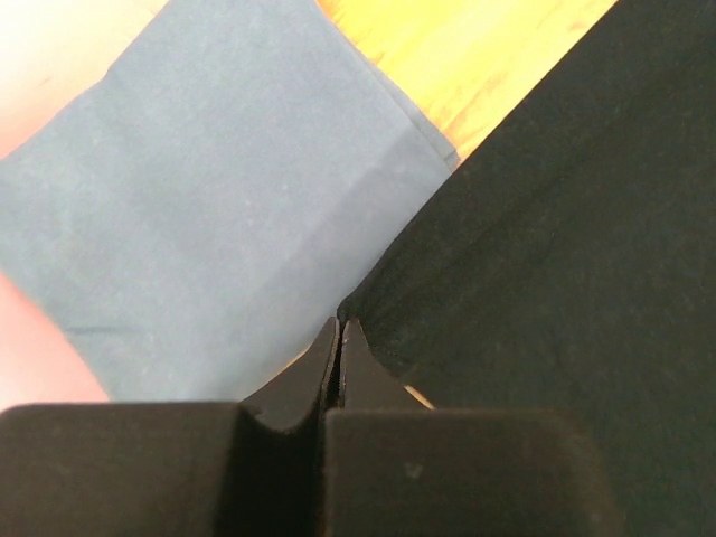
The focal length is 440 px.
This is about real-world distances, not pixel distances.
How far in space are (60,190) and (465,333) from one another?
10.13 inches

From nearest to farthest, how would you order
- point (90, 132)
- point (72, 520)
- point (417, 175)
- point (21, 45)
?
point (72, 520)
point (417, 175)
point (90, 132)
point (21, 45)

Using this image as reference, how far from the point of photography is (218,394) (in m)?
0.250

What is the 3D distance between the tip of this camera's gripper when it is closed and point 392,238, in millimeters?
99

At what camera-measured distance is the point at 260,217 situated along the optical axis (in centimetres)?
24.2

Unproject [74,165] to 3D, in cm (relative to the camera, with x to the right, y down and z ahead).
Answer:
(-17.9, -6.8, 27.0)

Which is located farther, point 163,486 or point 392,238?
point 392,238

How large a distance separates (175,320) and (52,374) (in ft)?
0.311

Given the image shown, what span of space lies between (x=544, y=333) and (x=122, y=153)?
0.261 meters

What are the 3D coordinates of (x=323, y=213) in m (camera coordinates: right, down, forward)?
(-0.020, -0.033, 0.238)

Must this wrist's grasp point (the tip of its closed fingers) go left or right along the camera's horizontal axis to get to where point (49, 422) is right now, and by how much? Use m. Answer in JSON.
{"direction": "left", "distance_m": 0.018}

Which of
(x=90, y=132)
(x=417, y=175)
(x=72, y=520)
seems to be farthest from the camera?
(x=90, y=132)

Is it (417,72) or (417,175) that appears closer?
(417,175)

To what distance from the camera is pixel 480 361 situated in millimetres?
217

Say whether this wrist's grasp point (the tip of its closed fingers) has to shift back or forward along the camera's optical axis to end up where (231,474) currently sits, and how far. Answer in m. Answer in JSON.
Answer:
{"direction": "back", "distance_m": 0.112}

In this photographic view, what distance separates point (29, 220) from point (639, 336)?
34.6cm

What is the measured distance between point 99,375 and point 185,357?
0.063m

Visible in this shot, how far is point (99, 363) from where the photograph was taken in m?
0.262

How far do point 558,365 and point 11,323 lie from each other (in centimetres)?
32.0

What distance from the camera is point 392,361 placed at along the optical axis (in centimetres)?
21.9

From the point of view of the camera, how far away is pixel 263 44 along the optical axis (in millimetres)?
259

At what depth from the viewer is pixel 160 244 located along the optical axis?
0.829ft

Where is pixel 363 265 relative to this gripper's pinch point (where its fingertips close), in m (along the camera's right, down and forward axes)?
(0.007, -0.021, 0.091)

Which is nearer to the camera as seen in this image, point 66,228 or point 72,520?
point 72,520

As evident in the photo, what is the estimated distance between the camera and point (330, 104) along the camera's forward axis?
0.244 metres

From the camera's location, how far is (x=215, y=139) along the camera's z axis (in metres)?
0.253

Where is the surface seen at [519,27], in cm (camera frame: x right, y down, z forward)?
(9.9, -15.4, 27.0)
